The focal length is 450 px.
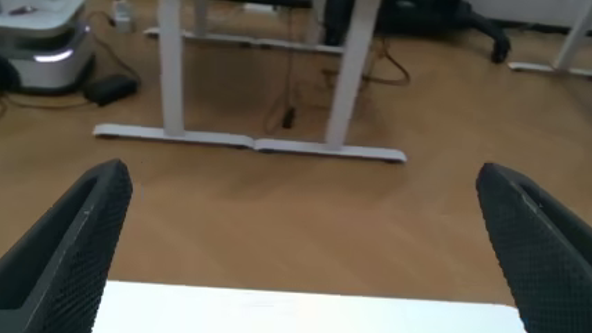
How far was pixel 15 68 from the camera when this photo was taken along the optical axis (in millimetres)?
1716

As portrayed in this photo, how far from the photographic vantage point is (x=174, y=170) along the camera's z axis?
5.105 feet

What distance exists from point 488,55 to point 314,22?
1115 mm

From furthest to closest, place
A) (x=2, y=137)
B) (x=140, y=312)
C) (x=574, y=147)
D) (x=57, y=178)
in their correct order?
(x=574, y=147) → (x=2, y=137) → (x=57, y=178) → (x=140, y=312)

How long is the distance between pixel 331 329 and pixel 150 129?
147.2 centimetres

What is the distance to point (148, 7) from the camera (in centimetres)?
271.2

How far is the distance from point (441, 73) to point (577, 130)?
70.1 cm

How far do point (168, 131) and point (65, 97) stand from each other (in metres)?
0.534

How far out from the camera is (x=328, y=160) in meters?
1.733

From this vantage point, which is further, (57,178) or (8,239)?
(57,178)

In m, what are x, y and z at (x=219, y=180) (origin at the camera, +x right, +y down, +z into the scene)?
(-0.268, 0.050, 1.551)

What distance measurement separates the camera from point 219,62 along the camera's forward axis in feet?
7.385

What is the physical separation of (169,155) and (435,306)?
1379 mm

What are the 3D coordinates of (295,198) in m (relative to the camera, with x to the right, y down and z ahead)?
(-0.005, 0.111, 1.538)

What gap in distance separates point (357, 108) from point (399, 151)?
37.5 centimetres

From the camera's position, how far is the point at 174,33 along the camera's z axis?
1.429 m

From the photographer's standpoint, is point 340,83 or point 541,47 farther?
point 541,47

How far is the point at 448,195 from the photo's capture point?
1.668m

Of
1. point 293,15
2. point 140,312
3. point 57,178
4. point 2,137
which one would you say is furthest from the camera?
point 293,15

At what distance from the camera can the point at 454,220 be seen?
1566mm

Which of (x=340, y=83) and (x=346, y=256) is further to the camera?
(x=340, y=83)

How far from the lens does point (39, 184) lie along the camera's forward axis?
1.402 meters

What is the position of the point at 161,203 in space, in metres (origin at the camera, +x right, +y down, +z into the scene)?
(-0.435, 0.121, 1.418)
